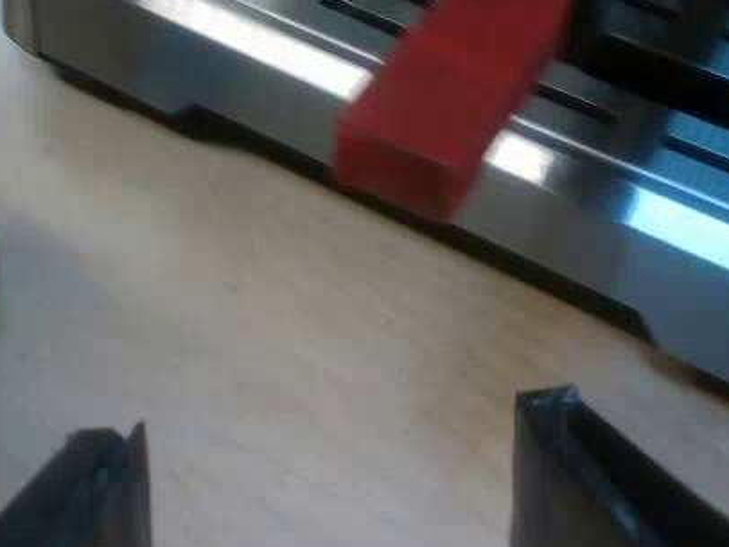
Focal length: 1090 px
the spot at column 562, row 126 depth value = 306 millimeters.
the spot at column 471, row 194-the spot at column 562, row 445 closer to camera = The spot at column 562, row 445.
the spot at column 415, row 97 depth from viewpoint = 175 millimeters.
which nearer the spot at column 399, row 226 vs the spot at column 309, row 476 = The spot at column 309, row 476.
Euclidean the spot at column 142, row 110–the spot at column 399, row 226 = 103 millimeters.
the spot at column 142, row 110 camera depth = 383 millimeters.
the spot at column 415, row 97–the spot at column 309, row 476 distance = 159 millimeters.
